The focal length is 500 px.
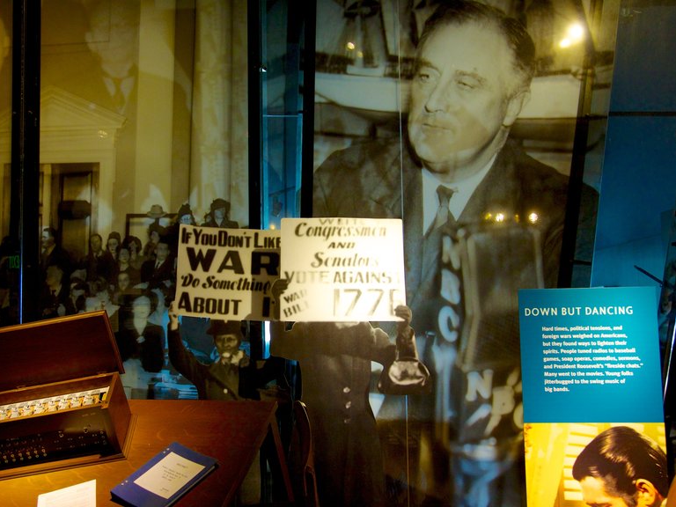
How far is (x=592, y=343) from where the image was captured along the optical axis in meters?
2.79

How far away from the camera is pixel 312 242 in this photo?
111 inches

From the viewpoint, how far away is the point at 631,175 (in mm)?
3071

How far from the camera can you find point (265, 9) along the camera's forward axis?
10.2ft

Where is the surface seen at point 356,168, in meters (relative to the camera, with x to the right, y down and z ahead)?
(0.11, -0.53, 3.13)

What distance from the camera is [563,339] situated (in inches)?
111

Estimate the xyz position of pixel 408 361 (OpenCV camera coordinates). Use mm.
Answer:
(416, 643, 3044)

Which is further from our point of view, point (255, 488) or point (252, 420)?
point (255, 488)

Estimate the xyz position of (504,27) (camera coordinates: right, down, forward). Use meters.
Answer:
(1.01, -1.37, 3.16)

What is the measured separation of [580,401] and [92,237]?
3.01 metres

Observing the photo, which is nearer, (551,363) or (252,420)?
(252,420)

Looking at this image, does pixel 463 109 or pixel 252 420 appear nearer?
pixel 252 420

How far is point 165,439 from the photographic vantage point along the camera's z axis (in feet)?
6.57

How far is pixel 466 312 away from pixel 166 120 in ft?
7.28

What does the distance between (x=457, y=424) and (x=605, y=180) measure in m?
1.69

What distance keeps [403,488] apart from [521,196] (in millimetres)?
1912

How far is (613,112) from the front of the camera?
3097 millimetres

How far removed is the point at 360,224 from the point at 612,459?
5.90 ft

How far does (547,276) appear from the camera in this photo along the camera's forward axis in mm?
3147

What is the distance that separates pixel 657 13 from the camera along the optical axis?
3.08 metres

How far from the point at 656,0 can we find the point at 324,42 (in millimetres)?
1933
